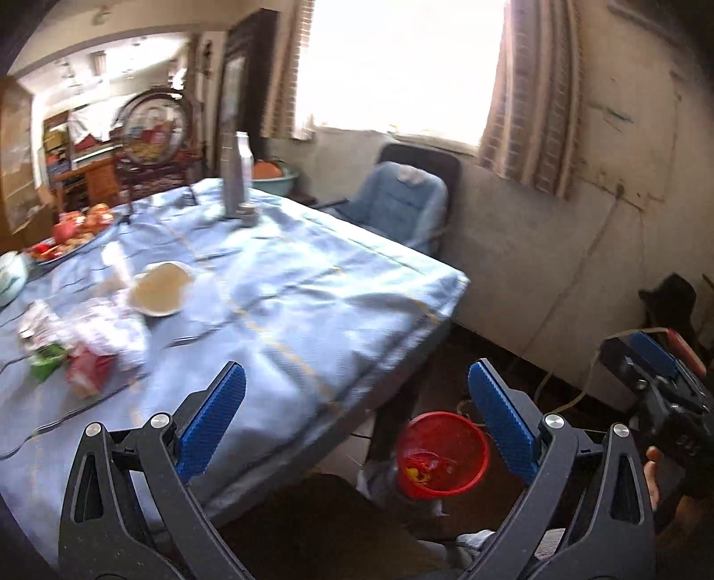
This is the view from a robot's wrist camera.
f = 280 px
How far is the point at [442, 78] away from the bench seen at [312, 312]?
=> 44.5 inches
What is the true 3D distance from the point at [186, 227] to the point at [427, 312]?
=> 20.2 inches
how far away is the bench seen at [312, 312] from the camera in this shot
=> 11.7 inches
